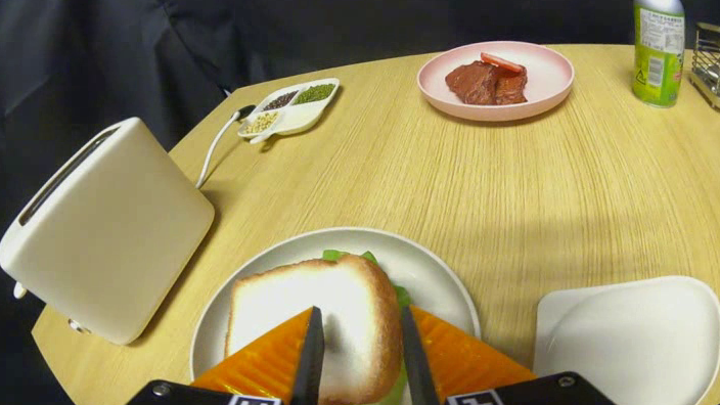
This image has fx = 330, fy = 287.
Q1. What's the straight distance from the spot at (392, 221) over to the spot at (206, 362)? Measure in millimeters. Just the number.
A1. 198

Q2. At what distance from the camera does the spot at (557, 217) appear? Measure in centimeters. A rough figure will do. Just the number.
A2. 22

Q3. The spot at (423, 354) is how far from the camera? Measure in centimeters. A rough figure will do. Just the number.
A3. 10

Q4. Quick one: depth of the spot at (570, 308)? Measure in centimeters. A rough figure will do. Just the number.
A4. 17

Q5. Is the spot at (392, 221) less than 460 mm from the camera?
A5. Yes.

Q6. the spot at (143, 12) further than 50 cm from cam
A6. Yes.

